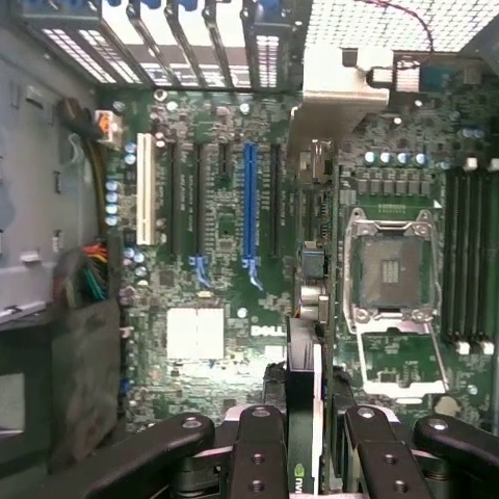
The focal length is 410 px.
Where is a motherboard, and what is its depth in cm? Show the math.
Position in the image: (214, 262)
Endpoints: (125, 257), (494, 249)
Apparent size = sqrt((494 - 125)^2 + (257 - 249)^2) = 369 px
Real size: about 30.0 cm
Distance from the camera = focal length * real size / apparent size = 410 * 30.0 / 369 = 33.3 cm
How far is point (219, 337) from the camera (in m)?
0.33
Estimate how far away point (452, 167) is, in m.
0.33
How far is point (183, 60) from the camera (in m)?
0.27
